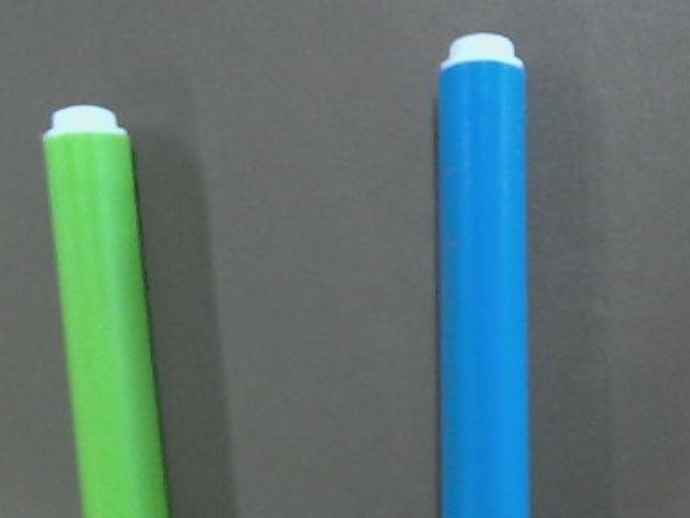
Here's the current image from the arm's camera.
Quick one: depth of the blue pen at (486, 339)? Report lengths in millimeters.
It's about 137 mm away.

distance camera the surface at (33, 2)
Report lengths in millimeters.
Maybe 173 mm.

depth from camera for the surface at (151, 436)
Report lengths in millimeters.
That's 166 mm.

